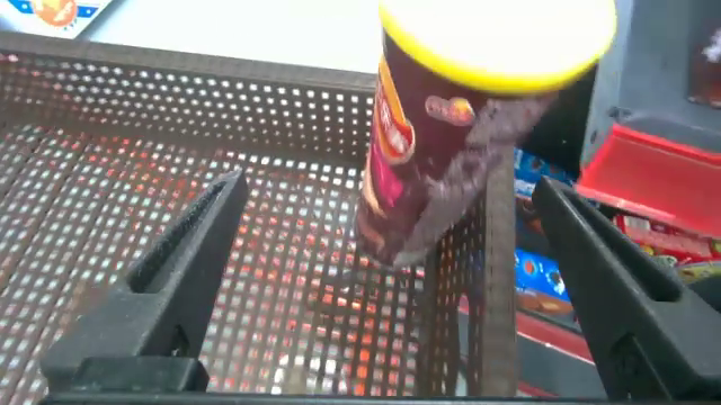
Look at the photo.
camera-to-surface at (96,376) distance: 0.061 m
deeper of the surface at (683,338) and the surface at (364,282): the surface at (364,282)
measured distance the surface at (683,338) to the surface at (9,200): 0.427 m
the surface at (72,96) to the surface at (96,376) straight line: 0.337 m
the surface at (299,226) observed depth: 0.295 m
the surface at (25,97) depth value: 0.313 m
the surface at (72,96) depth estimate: 0.304 m
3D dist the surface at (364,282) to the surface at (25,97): 0.333 m
